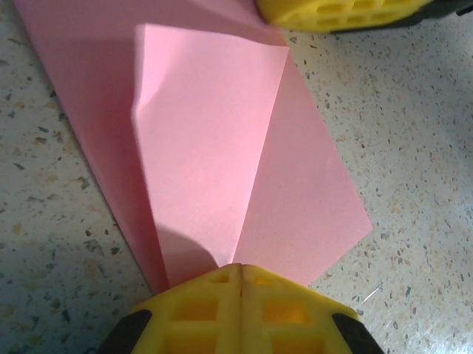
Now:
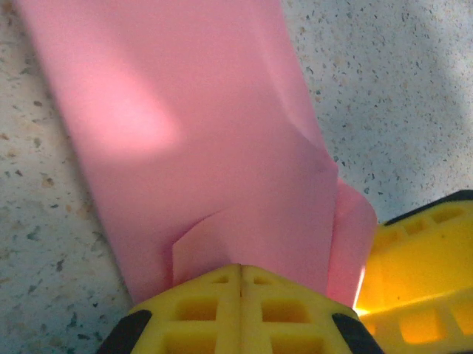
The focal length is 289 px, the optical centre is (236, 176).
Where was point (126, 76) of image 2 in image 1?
out of view
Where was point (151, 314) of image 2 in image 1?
on the gripper
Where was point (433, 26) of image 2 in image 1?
out of view
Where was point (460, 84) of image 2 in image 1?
out of view
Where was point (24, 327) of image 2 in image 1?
out of view
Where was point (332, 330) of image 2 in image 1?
on the gripper
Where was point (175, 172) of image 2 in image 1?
out of view
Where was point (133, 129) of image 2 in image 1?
out of view
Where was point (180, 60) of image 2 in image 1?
out of view
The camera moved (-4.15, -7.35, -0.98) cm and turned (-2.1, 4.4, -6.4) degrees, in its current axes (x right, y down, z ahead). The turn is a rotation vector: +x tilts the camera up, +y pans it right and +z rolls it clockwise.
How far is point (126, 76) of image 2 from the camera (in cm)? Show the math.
Same point in image 1: out of view, so can't triangulate
Depth ≈ 8.2 cm
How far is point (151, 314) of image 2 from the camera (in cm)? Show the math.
Same point in image 1: it moves with the camera, so can't triangulate
Depth ≈ 6.3 cm
